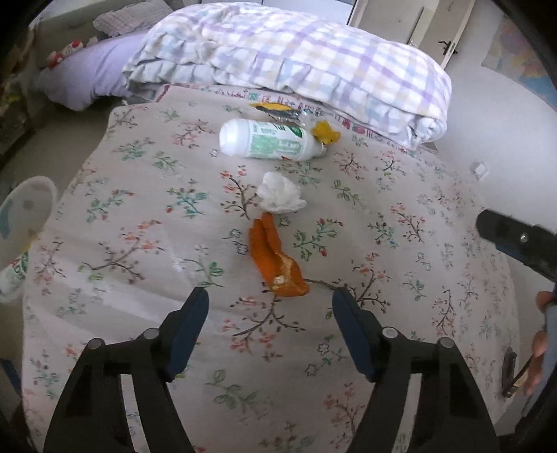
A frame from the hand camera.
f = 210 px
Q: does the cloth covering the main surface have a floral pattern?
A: yes, flowers and leafy branches
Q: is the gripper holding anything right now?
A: no, its jaws are open and empty.
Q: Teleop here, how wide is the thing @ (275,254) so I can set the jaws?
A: 2.3 cm.
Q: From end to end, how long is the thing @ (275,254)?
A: 6.5 cm.
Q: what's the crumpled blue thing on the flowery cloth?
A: it's white, not blue, and looks like crumpled tissue
